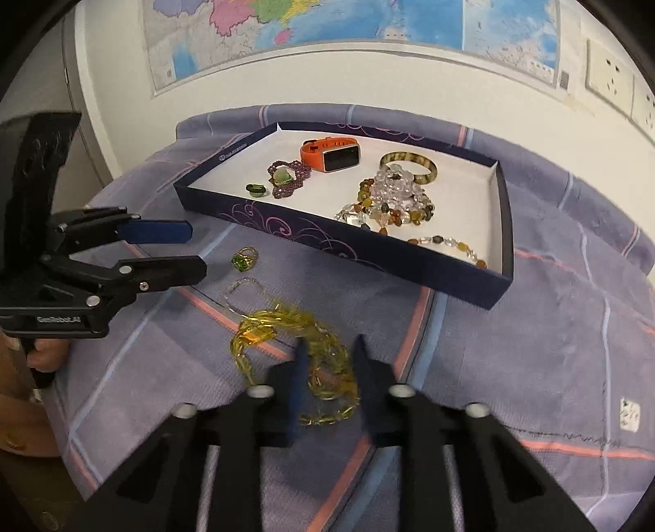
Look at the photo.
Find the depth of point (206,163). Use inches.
~9.3 inches

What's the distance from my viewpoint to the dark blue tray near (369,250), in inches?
~5.9 inches

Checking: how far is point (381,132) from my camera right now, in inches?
~9.9 inches

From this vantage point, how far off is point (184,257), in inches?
~4.9 inches

